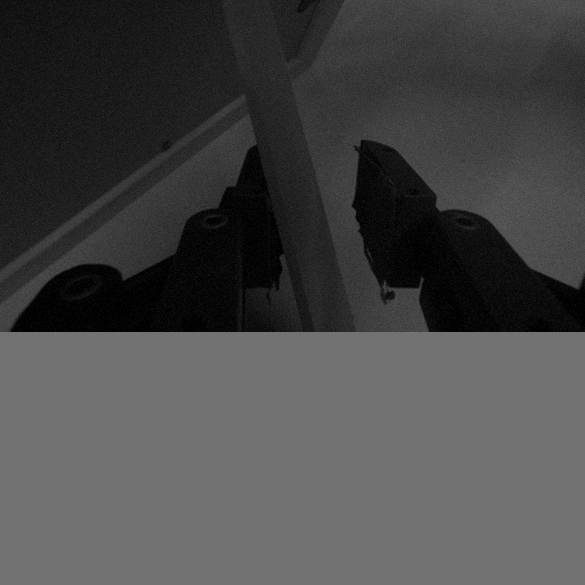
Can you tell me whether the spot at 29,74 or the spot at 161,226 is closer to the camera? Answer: The spot at 29,74 is closer to the camera.
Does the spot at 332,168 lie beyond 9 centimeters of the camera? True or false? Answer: True
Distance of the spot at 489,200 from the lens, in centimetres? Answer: Looks like 18.6 centimeters.
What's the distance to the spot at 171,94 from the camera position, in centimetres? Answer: The depth is 15.3 centimeters.
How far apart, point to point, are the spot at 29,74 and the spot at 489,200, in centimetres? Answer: The distance is about 21.2 centimeters.
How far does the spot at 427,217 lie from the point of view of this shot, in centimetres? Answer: Approximately 7.1 centimeters.
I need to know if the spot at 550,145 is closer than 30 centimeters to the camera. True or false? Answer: True
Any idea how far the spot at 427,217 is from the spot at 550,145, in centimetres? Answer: It comes to 19.3 centimeters.
